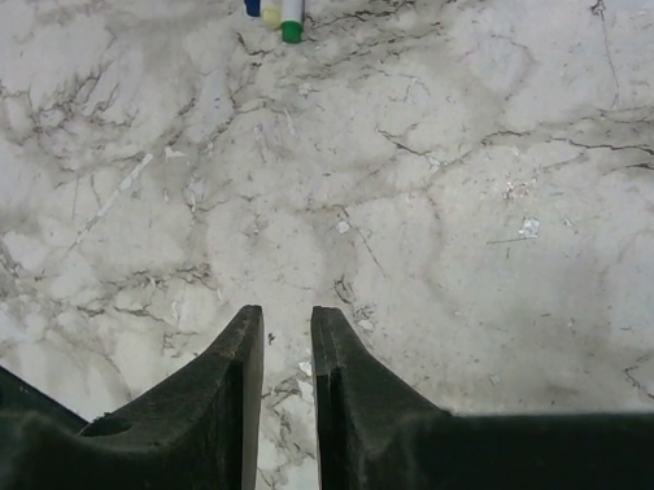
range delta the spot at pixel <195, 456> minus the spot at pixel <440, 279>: -17.0 centimeters
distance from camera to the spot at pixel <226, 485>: 7.6 centimeters
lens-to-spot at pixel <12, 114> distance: 44.6 centimeters
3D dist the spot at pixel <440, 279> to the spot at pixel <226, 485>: 16.5 centimeters
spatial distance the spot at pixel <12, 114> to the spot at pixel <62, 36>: 8.2 centimeters
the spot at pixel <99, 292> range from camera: 35.8 centimeters
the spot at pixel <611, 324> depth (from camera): 19.3 centimeters
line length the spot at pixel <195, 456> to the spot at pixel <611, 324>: 17.4 centimeters
